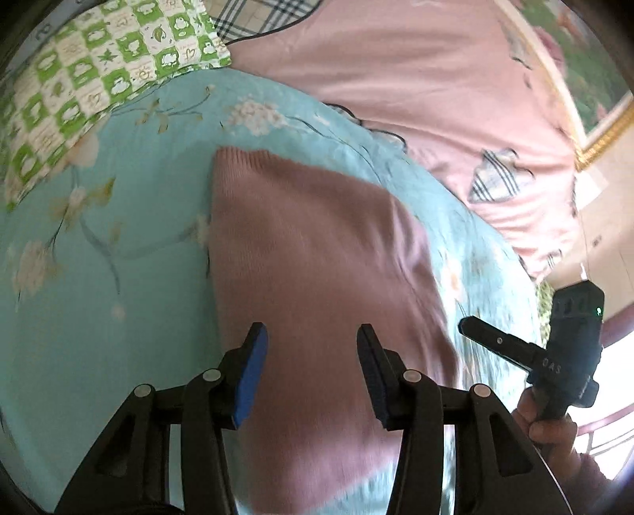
The camera sees the spot at (357, 232) at a depth of 23 cm.
The camera sees the spot at (395, 92) at a depth of 32 cm.
The camera sees the spot at (147, 214) at a depth of 18 cm.
The camera sees the spot at (377, 260) at a depth of 23 cm.
The camera sees the spot at (461, 402) at a depth of 6 cm.
The camera sees the spot at (422, 356) at a depth of 20 cm.
The distance between the lens and the spot at (450, 378) is 21 cm.
Straight-line distance, the spot at (422, 356) to the spot at (147, 214): 29 cm.
